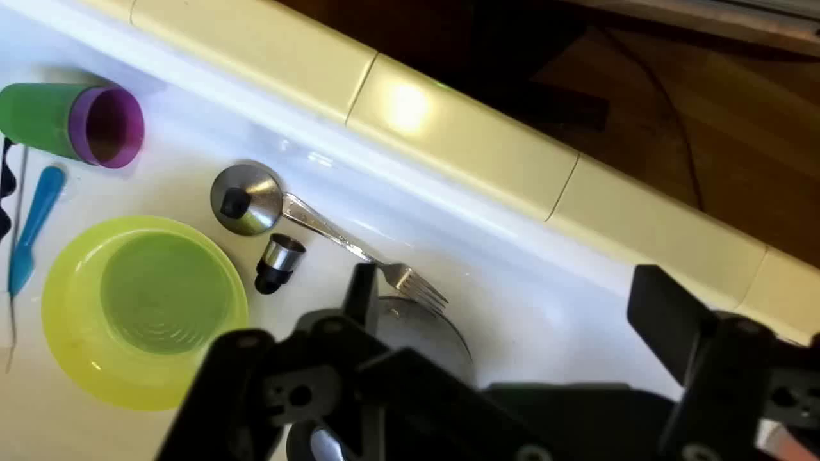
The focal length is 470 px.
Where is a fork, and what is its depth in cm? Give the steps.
Location: (402, 277)
Opposite edges: (283, 199), (445, 305)
Apparent size = sqrt((445 - 283)^2 + (305 - 199)^2) = 194 px
Actual size ≈ 20.7 cm
Distance from the camera = focal length * actual size / apparent size = 470 * 20.7 / 194 = 50.1 cm
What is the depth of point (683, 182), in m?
1.279
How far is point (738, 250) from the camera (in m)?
0.338
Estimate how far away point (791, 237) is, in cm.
130.0
